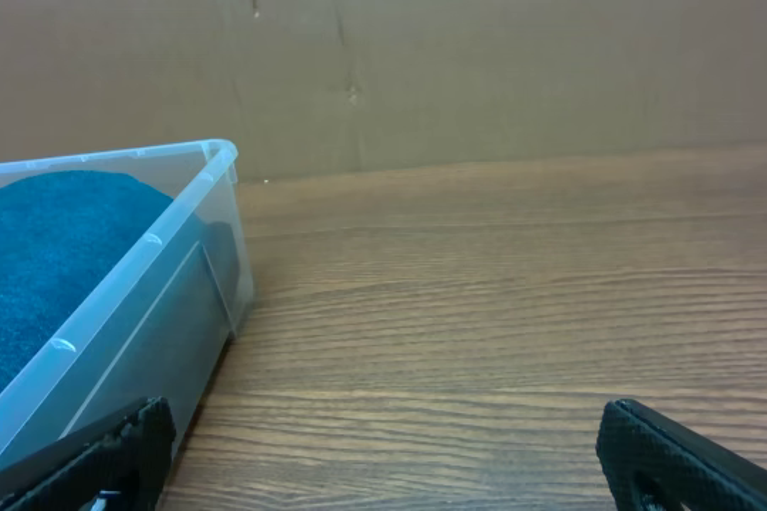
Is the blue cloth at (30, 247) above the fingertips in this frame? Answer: Yes.
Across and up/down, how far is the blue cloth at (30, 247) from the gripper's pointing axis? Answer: Shift 20.7cm to the left and 3.6cm down.
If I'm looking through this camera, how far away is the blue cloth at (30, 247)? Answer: I'd estimate 26.5cm.
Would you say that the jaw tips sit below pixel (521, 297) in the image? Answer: Yes.
